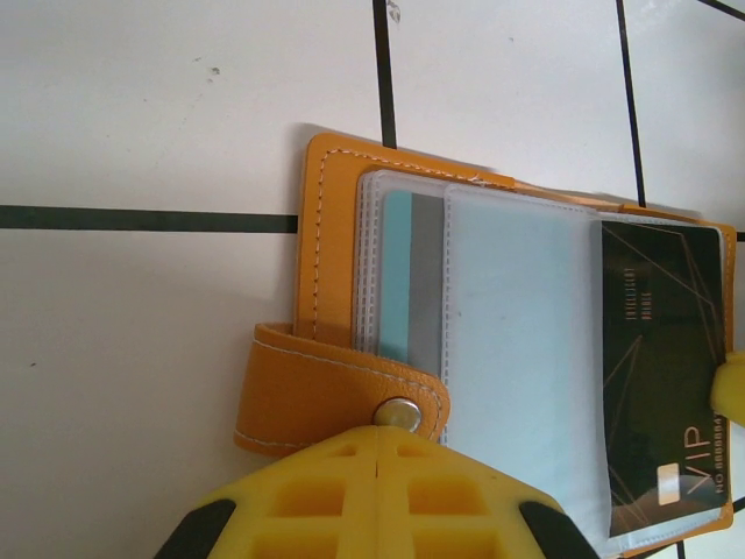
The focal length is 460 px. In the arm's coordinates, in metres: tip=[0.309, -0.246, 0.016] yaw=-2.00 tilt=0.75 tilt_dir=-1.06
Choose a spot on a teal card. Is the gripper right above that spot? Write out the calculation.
Teal card: at (398, 281)
Spot straight below the gripper: (357, 441)
Offset right in the picture ≈ 0.006 m
Offset up in the picture ≈ 0.036 m
Picture right, in the arm's axes = (cos(yaw), sin(yaw)) = (cos(-2.00), sin(-2.00)) = (-0.416, -0.909)
Picture up, in the arm's axes = (-sin(yaw), cos(yaw)) = (0.909, -0.416)
Move = offset right * picture right + offset up * picture up = 0.006 * (-0.416, -0.909) + 0.036 * (0.909, -0.416) = (0.030, -0.020) m
Target = tip + move = (0.309, -0.246) + (0.030, -0.020) = (0.339, -0.266) m
Length of the move = sqrt(0.030^2 + (-0.020)^2) = 0.036 m
Lined up (within 0.02 m)? 0.036 >= 0.02, so no
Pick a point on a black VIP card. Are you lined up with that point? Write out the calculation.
Black VIP card: at (658, 386)
Spot straight below the gripper: (357, 441)
Offset right in the picture ≈ 0.088 m
Offset up in the picture ≈ 0.009 m
Picture right, in the arm's axes = (cos(yaw), sin(yaw)) = (cos(-2.00), sin(-2.00)) = (-0.416, -0.909)
Picture up, in the arm's axes = (-sin(yaw), cos(yaw)) = (0.909, -0.416)
Move = offset right * picture right + offset up * picture up = 0.088 * (-0.416, -0.909) + 0.009 * (0.909, -0.416) = (-0.028, -0.084) m
Target = tip + move = (0.309, -0.246) + (-0.028, -0.084) = (0.281, -0.330) m
Length of the move = sqrt((-0.028)^2 + (-0.084)^2) = 0.089 m
Lined up (within 0.02 m)? 0.089 >= 0.02, so no
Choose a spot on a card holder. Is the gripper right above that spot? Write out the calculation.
Card holder: at (332, 257)
Spot straight below the gripper: (357, 441)
Offset right in the picture ≈ -0.009 m
Offset up in the picture ≈ 0.040 m
Picture right, in the arm's axes = (cos(yaw), sin(yaw)) = (cos(-2.00), sin(-2.00)) = (-0.416, -0.909)
Picture up, in the arm's axes = (-sin(yaw), cos(yaw)) = (0.909, -0.416)
Move = offset right * picture right + offset up * picture up = -0.009 * (-0.416, -0.909) + 0.040 * (0.909, -0.416) = (0.040, -0.008) m
Target = tip + move = (0.309, -0.246) + (0.040, -0.008) = (0.349, -0.254) m
Length of the move = sqrt(0.040^2 + (-0.008)^2) = 0.041 m
Lined up (within 0.02 m)? 0.041 >= 0.02, so no
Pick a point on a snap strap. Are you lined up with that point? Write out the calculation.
Snap strap: at (339, 390)
Spot straight below the gripper: (357, 441)
Offset right in the picture ≈ -0.010 m
Offset up in the picture ≈ 0.013 m
Picture right, in the arm's axes = (cos(yaw), sin(yaw)) = (cos(-2.00), sin(-2.00)) = (-0.416, -0.909)
Picture up, in the arm's axes = (-sin(yaw), cos(yaw)) = (0.909, -0.416)
Move = offset right * picture right + offset up * picture up = -0.010 * (-0.416, -0.909) + 0.013 * (0.909, -0.416) = (0.016, 0.004) m
Target = tip + move = (0.309, -0.246) + (0.016, 0.004) = (0.325, -0.242) m
Length of the move = sqrt(0.016^2 + 0.004^2) = 0.016 m
Lined up (within 0.02 m)? 0.016 < 0.02, so yes
